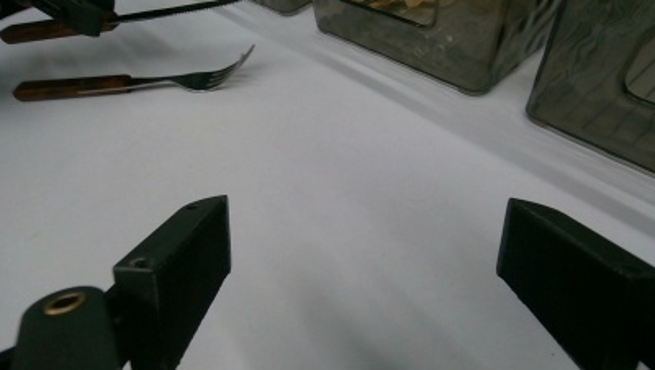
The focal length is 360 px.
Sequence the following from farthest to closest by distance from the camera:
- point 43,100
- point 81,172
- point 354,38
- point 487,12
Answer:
point 43,100
point 354,38
point 81,172
point 487,12

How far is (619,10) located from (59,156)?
305 mm

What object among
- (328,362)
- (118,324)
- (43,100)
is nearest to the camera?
(118,324)

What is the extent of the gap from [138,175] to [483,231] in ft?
0.61

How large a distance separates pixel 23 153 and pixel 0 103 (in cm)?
8.8

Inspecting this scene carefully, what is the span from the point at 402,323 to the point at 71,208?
0.19 m

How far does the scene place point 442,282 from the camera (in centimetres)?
13.8

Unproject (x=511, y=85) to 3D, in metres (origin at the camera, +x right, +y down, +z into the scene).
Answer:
(0.105, -0.056, 0.202)

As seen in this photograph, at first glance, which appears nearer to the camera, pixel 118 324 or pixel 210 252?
pixel 118 324

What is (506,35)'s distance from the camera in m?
0.18

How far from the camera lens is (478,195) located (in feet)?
0.53

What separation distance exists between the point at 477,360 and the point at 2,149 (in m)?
0.32

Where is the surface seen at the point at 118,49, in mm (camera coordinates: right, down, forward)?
(-188, -121, 319)

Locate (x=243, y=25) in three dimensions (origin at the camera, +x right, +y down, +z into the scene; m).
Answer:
(-0.073, -0.138, 0.308)

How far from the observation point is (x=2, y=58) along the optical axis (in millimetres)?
344

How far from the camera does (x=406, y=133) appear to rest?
0.19 meters

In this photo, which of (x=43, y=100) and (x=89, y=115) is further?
(x=43, y=100)

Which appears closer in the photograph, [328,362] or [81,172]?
[328,362]

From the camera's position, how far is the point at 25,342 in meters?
0.05

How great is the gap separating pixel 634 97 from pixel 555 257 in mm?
115

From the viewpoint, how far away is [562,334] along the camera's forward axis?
75 mm

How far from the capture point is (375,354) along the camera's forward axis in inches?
4.95

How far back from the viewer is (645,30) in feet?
0.43
